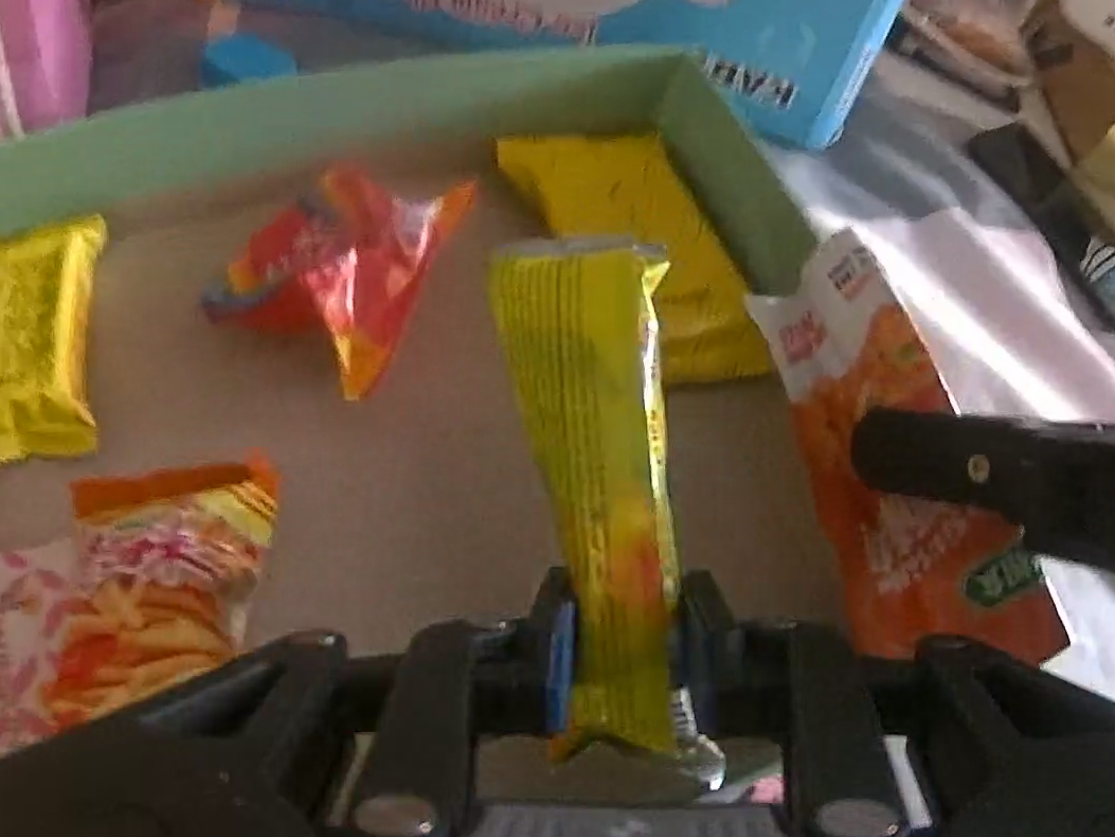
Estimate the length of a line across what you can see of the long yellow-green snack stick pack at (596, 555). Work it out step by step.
Real size ~ 9.3 cm
Edges: (575, 240), (609, 744)
Size in pixels = sqrt((609 - 575)**2 + (744 - 240)**2) = 505 px
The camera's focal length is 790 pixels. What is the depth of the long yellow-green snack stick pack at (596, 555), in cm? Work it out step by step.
Depth = focal length * real size / size in pixels = 790 * 9.3 / 505 = 14.5 cm
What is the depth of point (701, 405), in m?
0.266
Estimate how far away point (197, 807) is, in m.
0.055
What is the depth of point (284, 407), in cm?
23.0
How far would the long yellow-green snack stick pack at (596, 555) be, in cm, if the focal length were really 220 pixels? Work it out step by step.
Depth = focal length * real size / size in pixels = 220 * 9.3 / 505 = 4.1 cm
